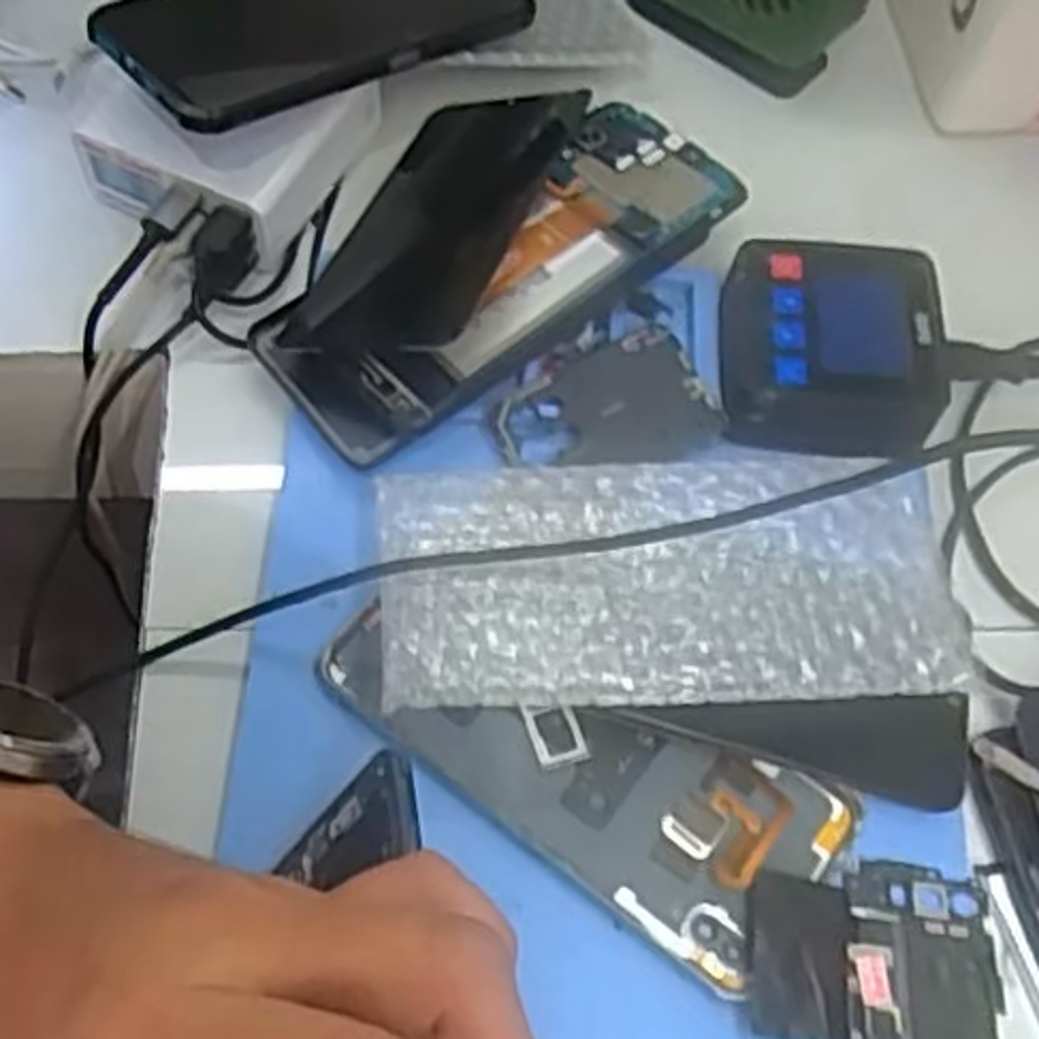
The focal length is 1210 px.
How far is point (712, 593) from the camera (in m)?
0.37
